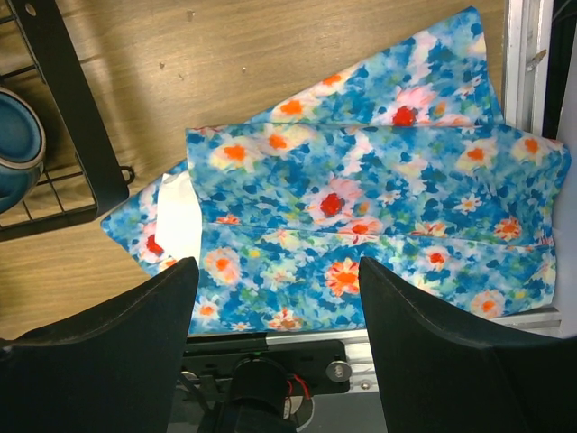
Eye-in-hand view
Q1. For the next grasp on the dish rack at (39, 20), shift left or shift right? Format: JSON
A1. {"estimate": "left"}

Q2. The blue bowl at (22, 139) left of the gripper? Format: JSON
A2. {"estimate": true}

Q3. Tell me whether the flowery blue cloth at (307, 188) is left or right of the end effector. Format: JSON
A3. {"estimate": "right"}

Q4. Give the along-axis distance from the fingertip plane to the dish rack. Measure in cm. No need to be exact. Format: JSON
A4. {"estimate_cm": 19}

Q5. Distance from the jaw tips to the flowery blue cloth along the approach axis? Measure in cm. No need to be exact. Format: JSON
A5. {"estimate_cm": 13}

